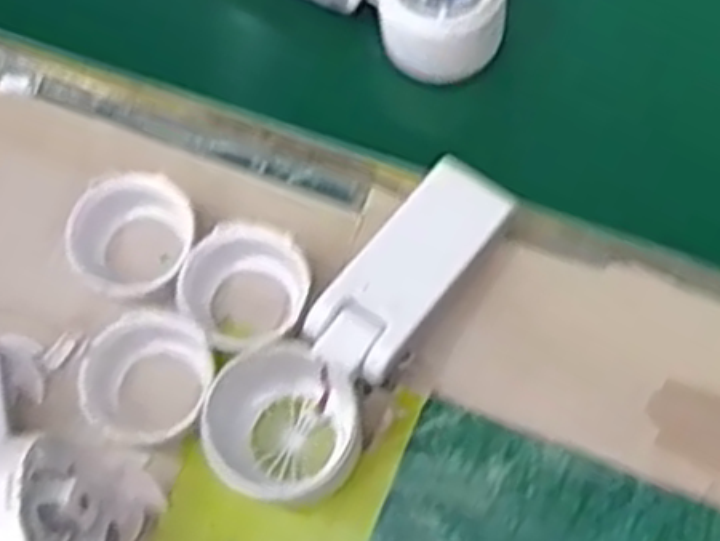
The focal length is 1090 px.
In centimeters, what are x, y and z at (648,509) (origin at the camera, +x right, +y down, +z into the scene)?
(11.8, 9.7, 43.5)

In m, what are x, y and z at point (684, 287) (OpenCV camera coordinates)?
(0.142, 0.007, 0.473)

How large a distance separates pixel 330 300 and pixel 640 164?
22.1cm

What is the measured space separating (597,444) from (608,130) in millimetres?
195

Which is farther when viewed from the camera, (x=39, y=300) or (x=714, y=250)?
(x=714, y=250)

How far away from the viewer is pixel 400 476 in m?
0.445

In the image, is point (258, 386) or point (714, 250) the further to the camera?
point (714, 250)

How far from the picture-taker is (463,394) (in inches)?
17.94

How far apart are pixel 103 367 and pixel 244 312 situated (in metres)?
0.065

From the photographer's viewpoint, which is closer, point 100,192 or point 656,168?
point 100,192

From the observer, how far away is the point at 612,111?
56.9 centimetres

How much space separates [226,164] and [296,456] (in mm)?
140

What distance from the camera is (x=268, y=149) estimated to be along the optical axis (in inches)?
20.03

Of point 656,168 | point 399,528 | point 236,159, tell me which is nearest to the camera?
point 399,528

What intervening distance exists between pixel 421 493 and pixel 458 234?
0.357 ft

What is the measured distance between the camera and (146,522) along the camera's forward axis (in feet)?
1.456

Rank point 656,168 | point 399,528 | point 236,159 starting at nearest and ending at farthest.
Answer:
point 399,528, point 236,159, point 656,168

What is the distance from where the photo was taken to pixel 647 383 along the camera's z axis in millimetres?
455

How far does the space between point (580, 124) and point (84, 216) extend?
0.259 meters

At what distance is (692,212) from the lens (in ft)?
1.891

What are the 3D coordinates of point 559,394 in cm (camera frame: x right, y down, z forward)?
(8.4, 5.2, 45.5)

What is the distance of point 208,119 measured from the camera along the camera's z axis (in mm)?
514

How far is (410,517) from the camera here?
44.0 centimetres
